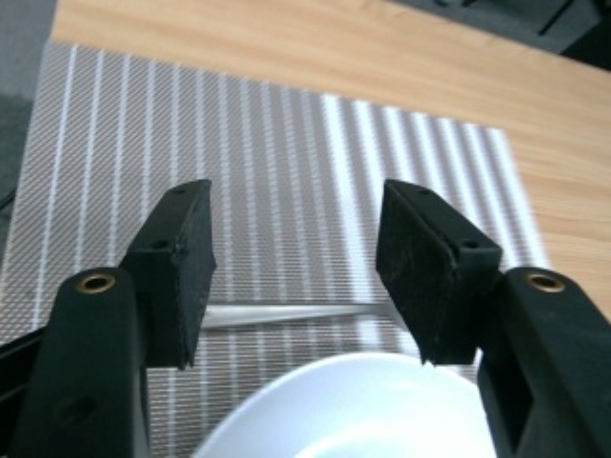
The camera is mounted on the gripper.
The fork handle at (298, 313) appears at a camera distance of 189 millimeters.
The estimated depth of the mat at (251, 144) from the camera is 223 millimeters.
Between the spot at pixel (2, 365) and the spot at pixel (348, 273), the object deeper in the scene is the spot at pixel (348, 273).
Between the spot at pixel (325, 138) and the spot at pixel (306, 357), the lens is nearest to the spot at pixel (306, 357).
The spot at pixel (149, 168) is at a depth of 194 millimeters.
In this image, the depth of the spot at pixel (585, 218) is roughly 319 millimeters.
